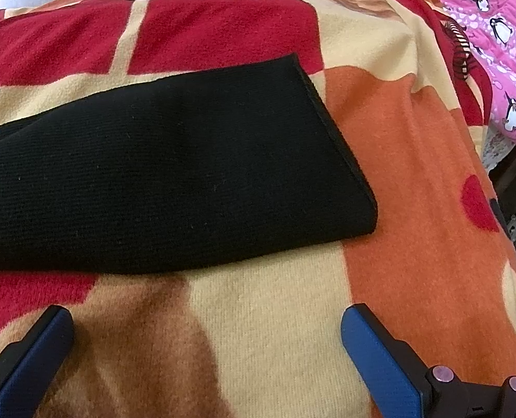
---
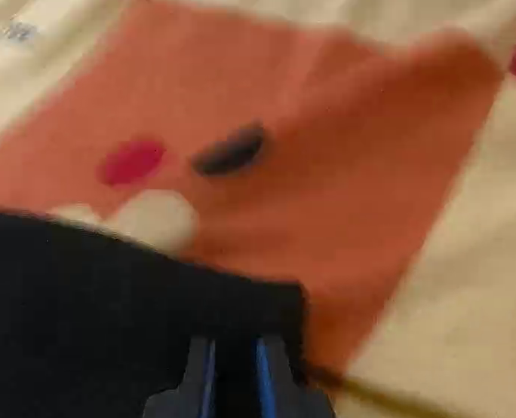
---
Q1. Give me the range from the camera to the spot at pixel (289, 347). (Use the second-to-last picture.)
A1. 10.7 centimetres

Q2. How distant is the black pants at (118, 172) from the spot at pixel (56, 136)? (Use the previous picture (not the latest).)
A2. 3.5 centimetres

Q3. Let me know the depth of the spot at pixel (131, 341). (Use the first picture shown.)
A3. 9.8 centimetres

